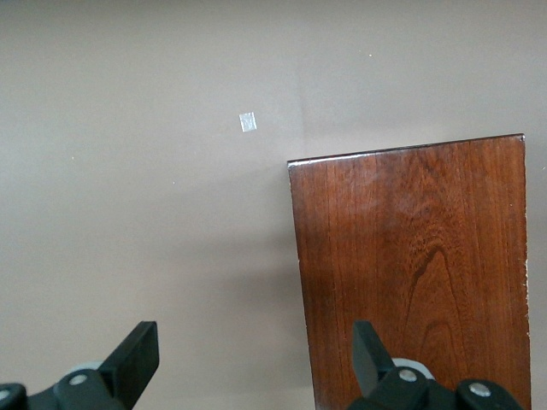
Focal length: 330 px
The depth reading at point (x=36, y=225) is 59.2 centimetres.
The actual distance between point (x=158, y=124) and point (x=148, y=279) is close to 27.7 centimetres.
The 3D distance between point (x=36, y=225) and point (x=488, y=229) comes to 70.6 centimetres.
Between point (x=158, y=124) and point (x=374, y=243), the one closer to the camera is point (x=374, y=243).
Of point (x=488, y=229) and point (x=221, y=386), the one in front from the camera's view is point (x=488, y=229).
